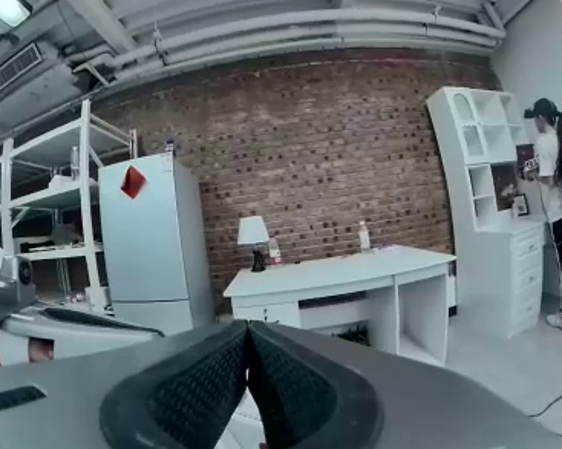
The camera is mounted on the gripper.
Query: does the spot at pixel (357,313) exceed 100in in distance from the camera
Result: No
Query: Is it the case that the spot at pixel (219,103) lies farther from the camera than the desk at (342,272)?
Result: Yes
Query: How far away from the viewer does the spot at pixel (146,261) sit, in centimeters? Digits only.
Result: 118.4
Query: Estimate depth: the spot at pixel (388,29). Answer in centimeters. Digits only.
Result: 157.2
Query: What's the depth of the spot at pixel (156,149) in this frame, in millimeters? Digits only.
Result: 1788
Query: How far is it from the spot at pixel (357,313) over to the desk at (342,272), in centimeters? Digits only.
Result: 49.8
